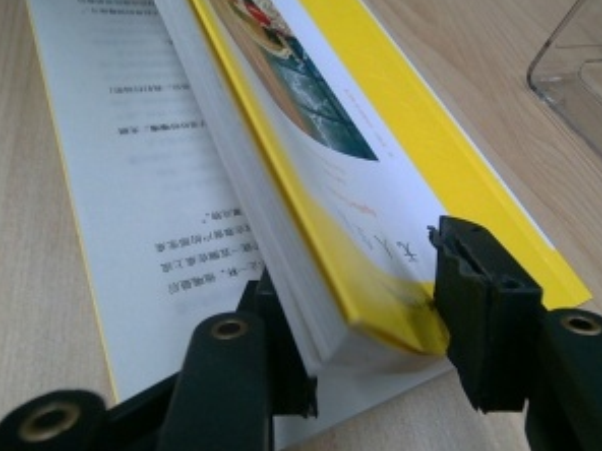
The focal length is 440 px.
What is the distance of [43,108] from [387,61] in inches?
5.40

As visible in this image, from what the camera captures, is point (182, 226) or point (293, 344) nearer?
point (293, 344)

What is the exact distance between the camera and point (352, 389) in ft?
0.406

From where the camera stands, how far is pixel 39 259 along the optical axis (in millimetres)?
128

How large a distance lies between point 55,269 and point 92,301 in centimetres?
1.5

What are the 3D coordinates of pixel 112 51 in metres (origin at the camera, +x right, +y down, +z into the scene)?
(-0.072, -0.067, 0.178)

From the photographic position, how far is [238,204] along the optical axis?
147 millimetres

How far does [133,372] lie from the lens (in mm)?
115

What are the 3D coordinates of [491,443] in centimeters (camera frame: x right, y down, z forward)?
(5.5, 6.3, 12.3)

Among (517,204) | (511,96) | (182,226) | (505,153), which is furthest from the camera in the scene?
(511,96)

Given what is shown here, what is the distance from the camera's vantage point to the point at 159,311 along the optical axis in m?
0.124

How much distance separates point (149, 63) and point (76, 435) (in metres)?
0.155

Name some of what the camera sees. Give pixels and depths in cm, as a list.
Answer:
- white printed page (137,183): 14.5 cm

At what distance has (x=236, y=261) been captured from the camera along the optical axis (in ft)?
0.424

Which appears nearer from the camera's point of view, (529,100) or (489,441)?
(489,441)

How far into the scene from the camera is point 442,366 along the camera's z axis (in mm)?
124

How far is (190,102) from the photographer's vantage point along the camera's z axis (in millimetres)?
169

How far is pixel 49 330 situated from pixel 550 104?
247 millimetres
